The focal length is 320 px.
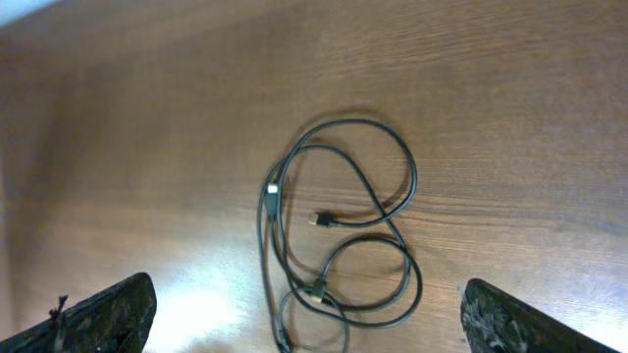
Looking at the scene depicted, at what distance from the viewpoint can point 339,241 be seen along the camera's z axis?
1.307 ft

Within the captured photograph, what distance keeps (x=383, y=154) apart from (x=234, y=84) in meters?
0.240

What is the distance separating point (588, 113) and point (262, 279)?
415 mm

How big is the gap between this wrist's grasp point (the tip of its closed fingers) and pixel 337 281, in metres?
0.325

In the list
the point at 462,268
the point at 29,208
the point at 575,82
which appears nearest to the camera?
the point at 575,82

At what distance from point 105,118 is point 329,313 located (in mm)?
540

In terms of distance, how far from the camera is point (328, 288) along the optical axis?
409 mm

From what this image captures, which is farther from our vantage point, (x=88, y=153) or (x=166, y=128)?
(x=88, y=153)

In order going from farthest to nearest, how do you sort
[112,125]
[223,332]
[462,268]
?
[112,125], [223,332], [462,268]

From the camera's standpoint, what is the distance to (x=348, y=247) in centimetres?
39.3

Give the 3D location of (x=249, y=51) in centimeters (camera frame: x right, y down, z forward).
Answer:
(-8.6, -17.5, 44.5)

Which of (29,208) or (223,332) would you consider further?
(29,208)

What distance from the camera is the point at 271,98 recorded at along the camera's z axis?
433 millimetres

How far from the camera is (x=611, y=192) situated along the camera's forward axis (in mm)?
279

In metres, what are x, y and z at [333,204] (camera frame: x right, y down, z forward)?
(0.027, 0.036, 0.399)

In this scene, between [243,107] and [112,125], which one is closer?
[243,107]

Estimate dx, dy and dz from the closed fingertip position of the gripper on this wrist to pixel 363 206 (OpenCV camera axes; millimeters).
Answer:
(63, 2, 287)

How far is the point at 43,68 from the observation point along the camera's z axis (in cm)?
69.3

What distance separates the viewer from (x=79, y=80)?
634 millimetres

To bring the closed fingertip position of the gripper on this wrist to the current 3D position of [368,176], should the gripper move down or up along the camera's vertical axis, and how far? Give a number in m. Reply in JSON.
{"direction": "up", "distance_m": 0.035}

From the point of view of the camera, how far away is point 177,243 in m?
0.530

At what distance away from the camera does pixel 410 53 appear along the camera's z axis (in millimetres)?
349

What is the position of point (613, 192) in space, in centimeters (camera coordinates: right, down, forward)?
(26.7, 1.5, 27.8)

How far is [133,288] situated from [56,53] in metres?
0.815

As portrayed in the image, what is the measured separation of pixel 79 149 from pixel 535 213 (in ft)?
2.533

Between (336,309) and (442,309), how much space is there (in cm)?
12.8

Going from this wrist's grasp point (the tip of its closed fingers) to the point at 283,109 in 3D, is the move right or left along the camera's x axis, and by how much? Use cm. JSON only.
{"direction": "left", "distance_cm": 3.7}
